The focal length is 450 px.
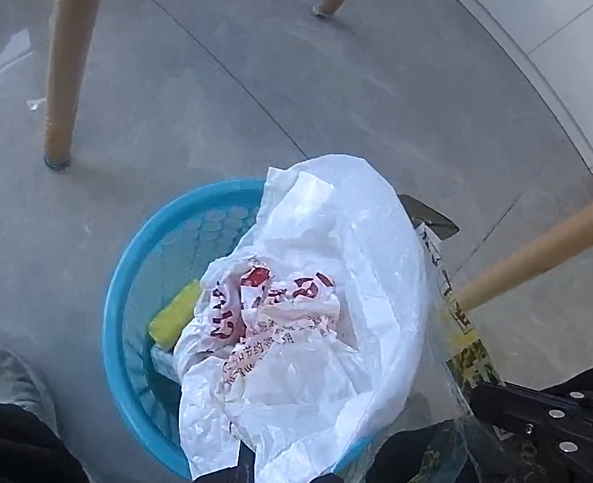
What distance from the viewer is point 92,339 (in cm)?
50.8

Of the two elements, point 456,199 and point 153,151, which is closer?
point 153,151

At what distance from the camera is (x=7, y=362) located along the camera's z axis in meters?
0.42

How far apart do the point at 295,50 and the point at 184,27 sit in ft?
0.68

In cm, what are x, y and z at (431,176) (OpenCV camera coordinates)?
(25.0, -12.7, 80.4)

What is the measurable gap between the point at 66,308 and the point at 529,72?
4.098 feet

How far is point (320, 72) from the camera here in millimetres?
797

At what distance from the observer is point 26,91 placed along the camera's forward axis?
1.941 ft

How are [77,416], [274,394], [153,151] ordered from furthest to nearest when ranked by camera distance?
[153,151]
[77,416]
[274,394]

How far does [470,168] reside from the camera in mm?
857

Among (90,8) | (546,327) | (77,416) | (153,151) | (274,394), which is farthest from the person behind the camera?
(546,327)

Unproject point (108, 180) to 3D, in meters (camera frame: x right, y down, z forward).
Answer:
(-0.261, -0.094, 0.587)

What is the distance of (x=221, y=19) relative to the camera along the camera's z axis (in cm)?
76.6

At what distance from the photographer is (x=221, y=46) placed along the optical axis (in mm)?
741

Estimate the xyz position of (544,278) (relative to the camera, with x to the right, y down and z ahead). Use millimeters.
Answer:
(526, 54, 842)

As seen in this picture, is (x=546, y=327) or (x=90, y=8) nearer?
(x=90, y=8)

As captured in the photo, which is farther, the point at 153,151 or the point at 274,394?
the point at 153,151

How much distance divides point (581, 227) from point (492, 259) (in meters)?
0.39

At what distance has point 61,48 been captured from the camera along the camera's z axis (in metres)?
0.37

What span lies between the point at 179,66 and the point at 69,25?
0.36 meters

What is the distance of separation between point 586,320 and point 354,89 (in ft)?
2.36

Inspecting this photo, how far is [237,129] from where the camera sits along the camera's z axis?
0.69 m

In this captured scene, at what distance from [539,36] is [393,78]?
0.53m
